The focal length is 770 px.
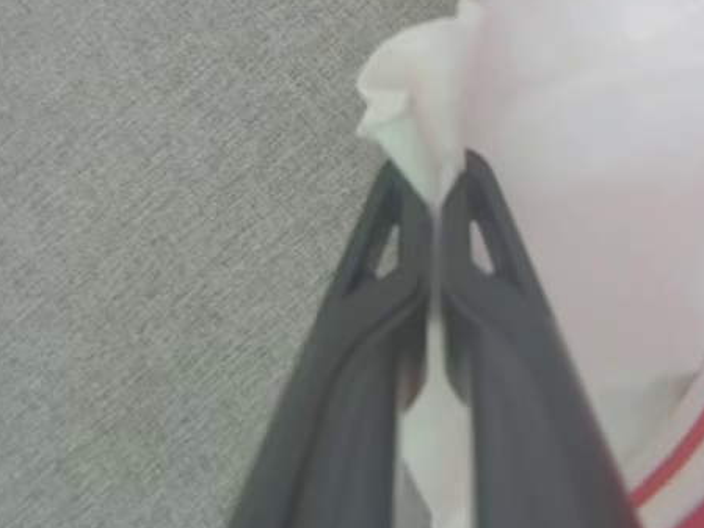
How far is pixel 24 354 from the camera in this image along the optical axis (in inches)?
8.29

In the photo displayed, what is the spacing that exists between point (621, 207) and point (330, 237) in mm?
69

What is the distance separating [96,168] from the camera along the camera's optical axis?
210mm

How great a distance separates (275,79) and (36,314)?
85mm

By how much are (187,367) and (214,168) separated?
4.8cm

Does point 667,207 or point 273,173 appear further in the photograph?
point 273,173

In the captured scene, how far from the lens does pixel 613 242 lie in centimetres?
17.0

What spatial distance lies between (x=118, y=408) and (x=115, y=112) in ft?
0.246

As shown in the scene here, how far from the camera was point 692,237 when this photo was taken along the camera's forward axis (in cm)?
16.7

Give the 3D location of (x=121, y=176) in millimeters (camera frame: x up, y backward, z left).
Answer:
(23, -207, 59)

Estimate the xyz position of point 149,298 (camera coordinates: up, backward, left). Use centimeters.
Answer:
(-0.8, -20.1, 4.9)

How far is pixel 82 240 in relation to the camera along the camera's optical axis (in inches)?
8.21

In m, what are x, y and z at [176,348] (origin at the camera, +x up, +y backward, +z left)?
(-0.019, -0.198, 0.041)

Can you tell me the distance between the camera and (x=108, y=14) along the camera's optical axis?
0.215m

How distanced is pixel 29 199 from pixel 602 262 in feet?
0.490

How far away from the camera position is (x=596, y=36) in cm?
16.8

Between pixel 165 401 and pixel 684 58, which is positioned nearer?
pixel 684 58

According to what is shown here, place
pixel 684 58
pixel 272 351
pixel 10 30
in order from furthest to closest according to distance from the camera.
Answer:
pixel 10 30, pixel 272 351, pixel 684 58

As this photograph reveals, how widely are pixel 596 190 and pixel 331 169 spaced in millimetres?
64

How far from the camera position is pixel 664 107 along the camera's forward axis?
0.167m

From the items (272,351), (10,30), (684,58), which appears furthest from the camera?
(10,30)

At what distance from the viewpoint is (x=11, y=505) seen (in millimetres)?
208

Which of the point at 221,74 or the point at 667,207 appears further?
the point at 221,74
